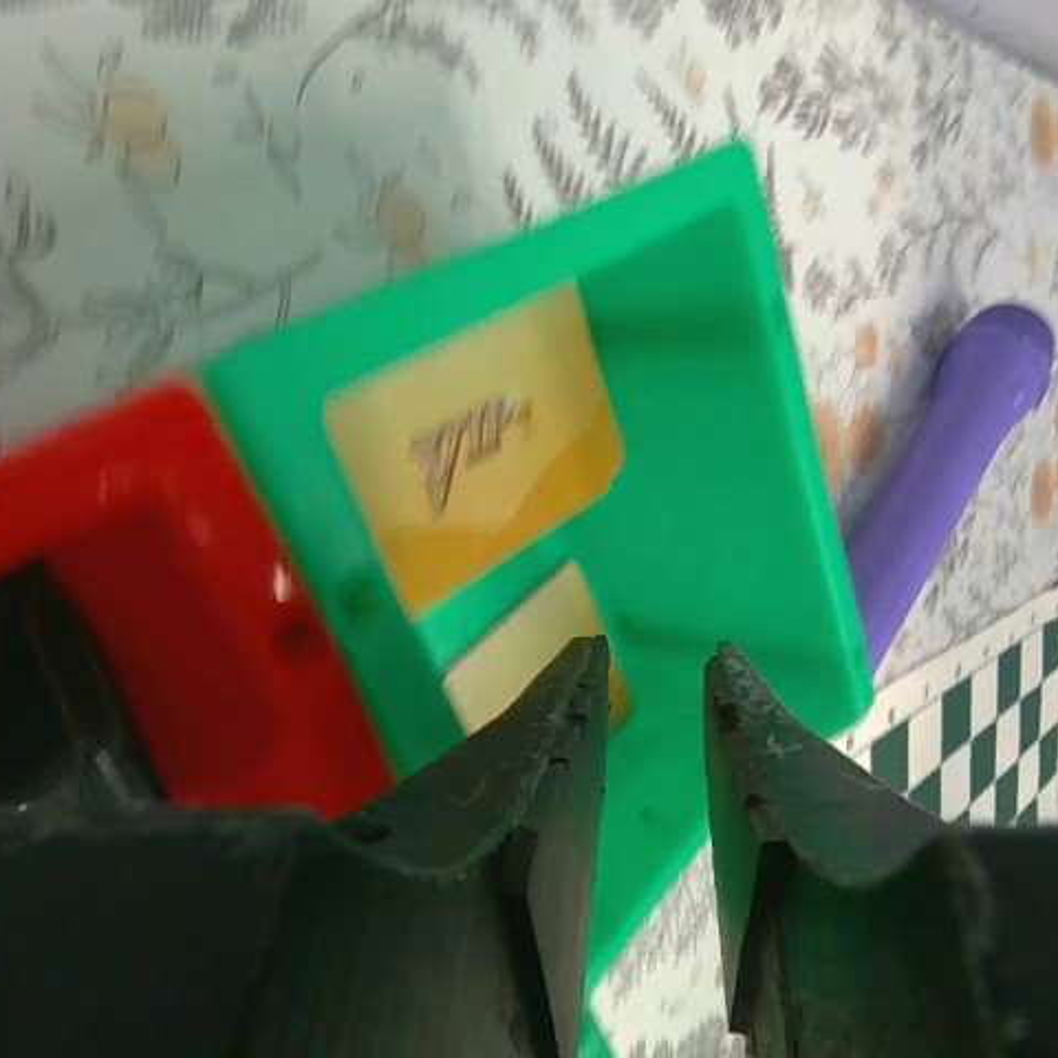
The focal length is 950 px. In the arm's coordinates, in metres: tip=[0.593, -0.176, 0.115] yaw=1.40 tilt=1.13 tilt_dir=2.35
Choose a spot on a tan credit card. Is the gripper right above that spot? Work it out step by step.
Tan credit card: at (477, 439)
Going straight down, the gripper lands at: (420, 624)
Gap right in the picture ≈ 0.013 m
Gap up in the picture ≈ 0.037 m
Picture right, in the arm's axes = (cos(yaw), sin(yaw)) = (cos(1.40), sin(1.40)) = (0.170, 0.985)
Picture up, in the arm's axes = (-sin(yaw), cos(yaw)) = (-0.985, 0.170)
Move = gap right · picture right + gap up · picture up = 0.013 · (0.170, 0.985) + 0.037 · (-0.985, 0.170) = (-0.034, 0.019) m
Target = tip + move = (0.593, -0.176) + (-0.034, 0.019) = (0.559, -0.157) m
Length of the move = √((-0.034)² + 0.019²) = 0.039 m
Lined up (within 0.02 m)? 0.039 ≥ 0.02, so no
